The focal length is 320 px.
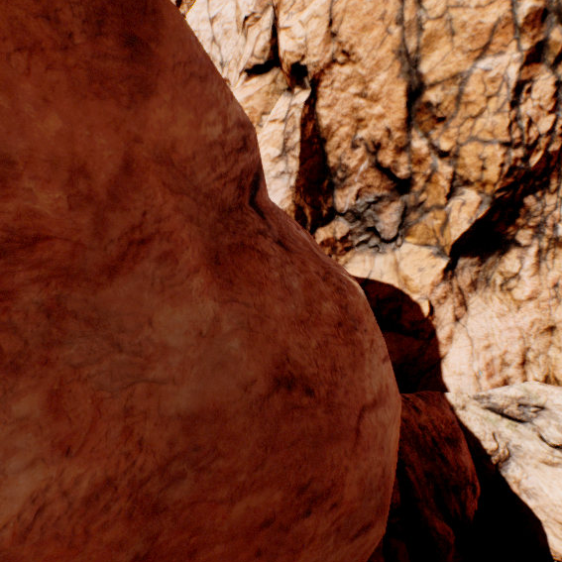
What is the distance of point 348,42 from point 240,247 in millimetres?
18686

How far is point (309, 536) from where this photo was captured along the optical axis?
261cm

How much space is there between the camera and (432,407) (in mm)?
12148

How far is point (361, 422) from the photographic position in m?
3.34

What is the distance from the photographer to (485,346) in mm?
15398

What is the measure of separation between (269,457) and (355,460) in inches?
45.6

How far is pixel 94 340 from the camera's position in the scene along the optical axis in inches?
68.2

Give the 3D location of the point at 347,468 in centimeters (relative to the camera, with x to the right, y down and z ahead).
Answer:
(63, 177, 292)

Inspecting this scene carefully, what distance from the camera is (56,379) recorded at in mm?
1539

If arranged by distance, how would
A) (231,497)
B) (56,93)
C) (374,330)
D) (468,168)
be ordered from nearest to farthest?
(56,93) < (231,497) < (374,330) < (468,168)

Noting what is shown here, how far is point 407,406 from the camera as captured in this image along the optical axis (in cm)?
1207

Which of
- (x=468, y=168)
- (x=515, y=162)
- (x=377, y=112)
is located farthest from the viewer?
(x=377, y=112)

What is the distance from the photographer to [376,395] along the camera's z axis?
12.6ft

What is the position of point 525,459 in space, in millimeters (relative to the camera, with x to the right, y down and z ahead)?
(10153, 7401, 12767)

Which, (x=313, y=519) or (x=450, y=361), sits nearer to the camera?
(x=313, y=519)

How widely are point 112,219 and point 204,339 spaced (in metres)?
0.98

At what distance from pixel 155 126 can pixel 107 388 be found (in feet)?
5.20

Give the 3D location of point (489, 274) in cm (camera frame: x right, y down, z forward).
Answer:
(1138, -36, 1716)

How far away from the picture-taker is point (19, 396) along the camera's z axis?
141cm

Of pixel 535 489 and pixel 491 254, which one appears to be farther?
pixel 491 254

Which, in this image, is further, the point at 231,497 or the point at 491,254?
the point at 491,254

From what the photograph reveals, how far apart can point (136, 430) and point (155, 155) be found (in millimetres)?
1693

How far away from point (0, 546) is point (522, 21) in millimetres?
20265
